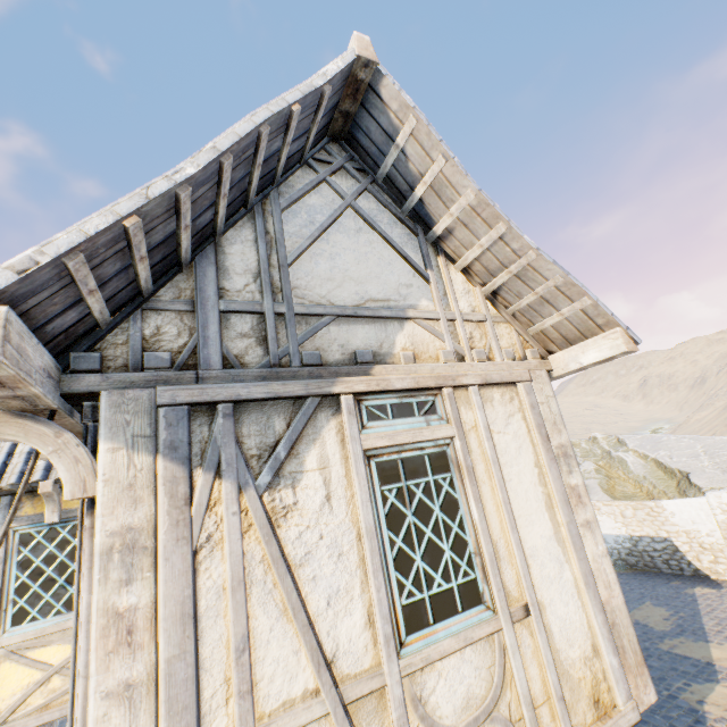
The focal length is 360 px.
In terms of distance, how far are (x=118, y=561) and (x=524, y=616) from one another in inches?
113

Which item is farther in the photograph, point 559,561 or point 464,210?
point 464,210

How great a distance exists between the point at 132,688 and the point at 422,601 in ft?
5.73

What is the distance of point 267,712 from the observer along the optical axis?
2012 mm

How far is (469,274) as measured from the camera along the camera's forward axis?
4129 mm

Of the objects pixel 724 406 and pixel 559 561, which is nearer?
pixel 559 561

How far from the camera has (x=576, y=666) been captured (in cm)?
292

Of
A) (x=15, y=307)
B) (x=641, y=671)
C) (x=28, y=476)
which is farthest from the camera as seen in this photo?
(x=641, y=671)

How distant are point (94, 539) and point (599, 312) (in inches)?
174

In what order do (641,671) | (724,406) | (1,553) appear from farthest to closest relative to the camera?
(724,406) > (1,553) > (641,671)

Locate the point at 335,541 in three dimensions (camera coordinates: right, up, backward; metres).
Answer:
(-0.19, -1.21, -2.47)

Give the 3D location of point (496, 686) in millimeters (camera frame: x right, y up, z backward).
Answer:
(952, -2304, -2592)

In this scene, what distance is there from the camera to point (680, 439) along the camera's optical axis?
21531 mm

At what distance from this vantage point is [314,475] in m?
2.56

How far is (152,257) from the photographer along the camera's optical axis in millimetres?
2357

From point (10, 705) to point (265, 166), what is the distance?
7.09 metres

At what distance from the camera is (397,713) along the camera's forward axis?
224 cm

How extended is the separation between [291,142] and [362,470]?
2.80m

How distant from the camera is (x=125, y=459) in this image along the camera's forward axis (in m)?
2.13

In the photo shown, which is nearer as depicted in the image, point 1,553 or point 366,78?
point 366,78

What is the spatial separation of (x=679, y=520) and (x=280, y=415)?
2014 centimetres

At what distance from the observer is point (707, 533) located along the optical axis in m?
14.7

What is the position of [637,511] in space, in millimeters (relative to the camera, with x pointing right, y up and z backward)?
(12794, -6914, -16953)
